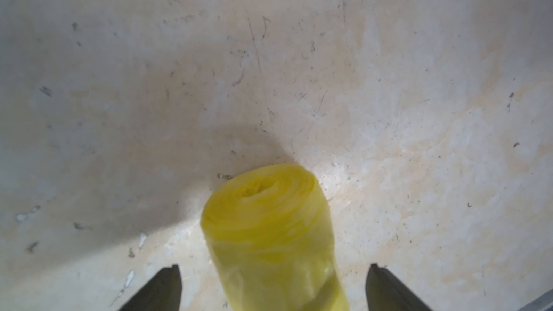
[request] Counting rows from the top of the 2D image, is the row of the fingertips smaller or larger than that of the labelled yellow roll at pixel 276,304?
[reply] smaller
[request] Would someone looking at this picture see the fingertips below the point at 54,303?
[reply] no
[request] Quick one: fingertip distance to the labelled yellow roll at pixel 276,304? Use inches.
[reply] 0.4
